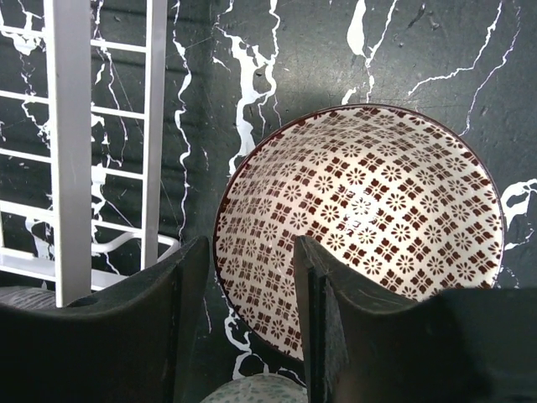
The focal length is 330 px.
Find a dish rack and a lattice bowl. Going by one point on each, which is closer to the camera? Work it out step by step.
Dish rack: at (65, 33), depth ~ 7.8 cm
Lattice bowl: at (375, 180), depth ~ 17.0 cm
Depths: 7.8 < 17.0
Closer: dish rack
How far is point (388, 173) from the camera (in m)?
0.164
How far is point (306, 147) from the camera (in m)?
0.152
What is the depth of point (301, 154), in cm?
15.8
